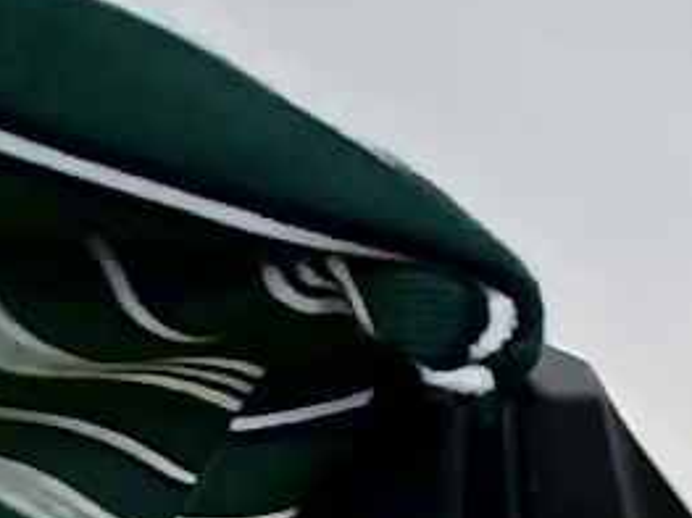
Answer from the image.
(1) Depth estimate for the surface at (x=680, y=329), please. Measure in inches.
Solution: 18.3 in
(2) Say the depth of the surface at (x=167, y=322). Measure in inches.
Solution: 3.9 in
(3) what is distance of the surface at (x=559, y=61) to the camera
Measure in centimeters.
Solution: 44.7 cm
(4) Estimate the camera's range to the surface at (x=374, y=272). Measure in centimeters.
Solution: 7.8 cm
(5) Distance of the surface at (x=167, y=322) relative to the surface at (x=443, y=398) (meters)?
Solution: 0.039 m
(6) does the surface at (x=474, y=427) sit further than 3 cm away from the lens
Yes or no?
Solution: yes
